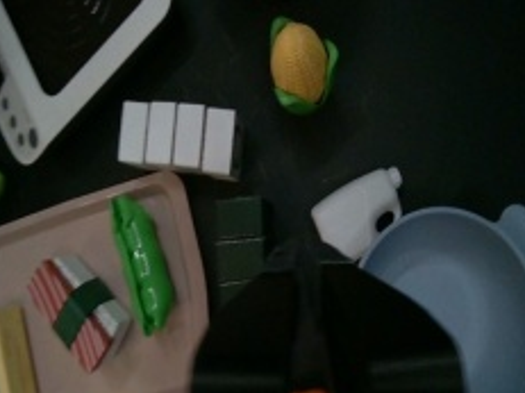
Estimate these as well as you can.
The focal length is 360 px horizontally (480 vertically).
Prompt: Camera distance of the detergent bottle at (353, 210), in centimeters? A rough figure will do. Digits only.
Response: 26

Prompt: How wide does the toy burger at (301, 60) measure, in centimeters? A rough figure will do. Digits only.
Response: 4

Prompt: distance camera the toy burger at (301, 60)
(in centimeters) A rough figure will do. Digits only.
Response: 22

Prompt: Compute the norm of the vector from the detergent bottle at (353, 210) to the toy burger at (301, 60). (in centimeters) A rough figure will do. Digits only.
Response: 9

